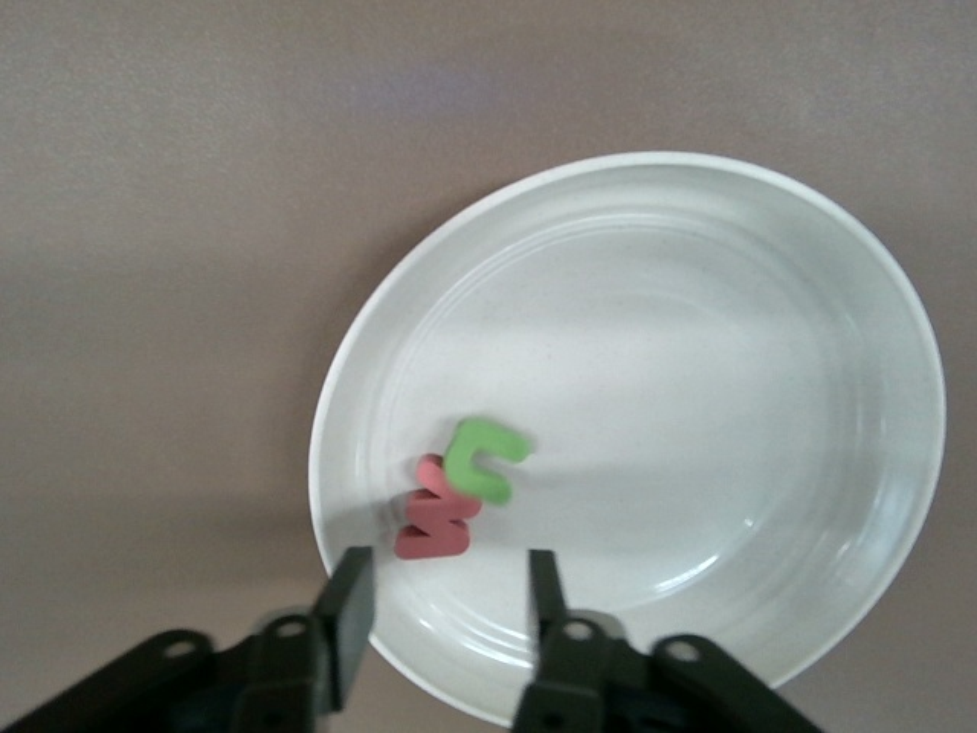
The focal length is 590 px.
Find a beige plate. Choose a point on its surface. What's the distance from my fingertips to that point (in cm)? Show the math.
Where the fingertips would meet: pixel (453, 584), depth ≈ 16.4 cm
Beige plate: pixel (764, 336), depth ≈ 18.8 cm
Forward = object depth − fingertip depth = 18.8 − 16.4 = 2.4 cm
Right of the fingertips ≈ 9.8 cm
Down from the fingertips ≈ -7.0 cm
Distance = √(forward² + right² + down²) = √(2.4² + 9.8² + (-7.0)²) = 12.3 cm
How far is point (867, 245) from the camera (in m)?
0.163
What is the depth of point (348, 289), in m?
0.183
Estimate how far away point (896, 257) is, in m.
0.192
